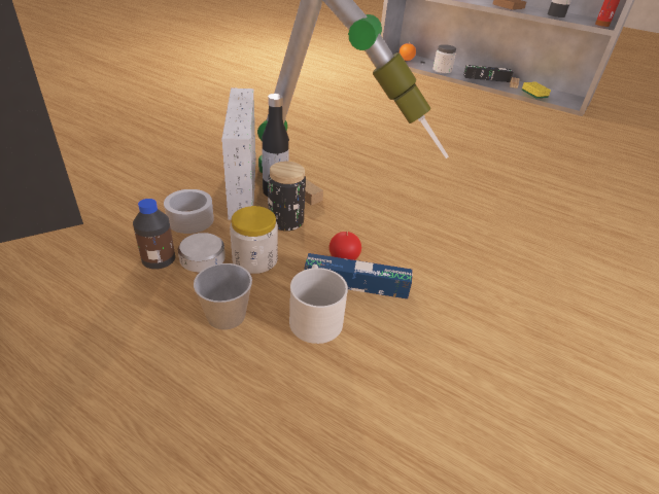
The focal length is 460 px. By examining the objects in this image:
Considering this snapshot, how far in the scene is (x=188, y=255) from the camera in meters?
0.836

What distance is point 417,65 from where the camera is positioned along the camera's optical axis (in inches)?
75.84

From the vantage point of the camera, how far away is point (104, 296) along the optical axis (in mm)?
788

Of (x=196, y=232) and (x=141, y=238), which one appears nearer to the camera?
(x=141, y=238)

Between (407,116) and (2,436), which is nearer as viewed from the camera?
(2,436)

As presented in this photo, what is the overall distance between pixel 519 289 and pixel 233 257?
21.70 inches

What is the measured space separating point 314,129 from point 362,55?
84.6 centimetres

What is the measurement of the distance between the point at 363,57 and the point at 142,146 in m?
1.177

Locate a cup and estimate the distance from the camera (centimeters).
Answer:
[223,288], 78.2 centimeters

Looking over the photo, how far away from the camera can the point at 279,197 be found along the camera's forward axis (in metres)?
0.917

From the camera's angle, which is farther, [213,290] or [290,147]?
[290,147]

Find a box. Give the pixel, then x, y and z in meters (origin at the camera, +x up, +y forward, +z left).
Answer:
(239, 150), at (0.188, 0.892, 0.176)

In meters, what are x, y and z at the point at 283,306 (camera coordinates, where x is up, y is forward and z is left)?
(-0.104, 0.802, 0.080)

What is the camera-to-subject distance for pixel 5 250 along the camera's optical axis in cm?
86.2

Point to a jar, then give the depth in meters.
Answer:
(287, 195), 0.912 meters

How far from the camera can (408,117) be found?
939 mm

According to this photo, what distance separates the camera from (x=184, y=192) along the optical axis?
0.978 metres

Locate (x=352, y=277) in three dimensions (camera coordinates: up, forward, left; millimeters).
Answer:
(-55, 826, -42)

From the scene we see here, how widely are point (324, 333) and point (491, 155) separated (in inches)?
34.30

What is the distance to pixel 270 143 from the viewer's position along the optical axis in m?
0.987
